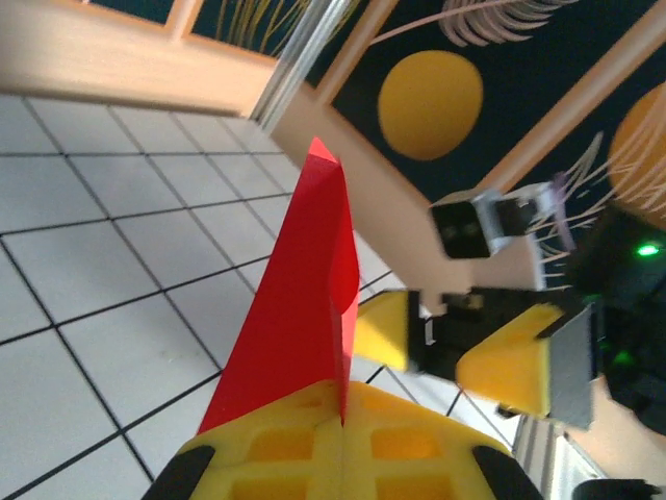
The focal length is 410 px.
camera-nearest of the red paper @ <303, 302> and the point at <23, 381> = The red paper @ <303, 302>.
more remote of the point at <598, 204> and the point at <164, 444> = The point at <598, 204>.
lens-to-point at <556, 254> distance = 63.5 centimeters.
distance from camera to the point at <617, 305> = 26.9 centimeters.
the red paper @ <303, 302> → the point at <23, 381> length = 26.5 centimeters.
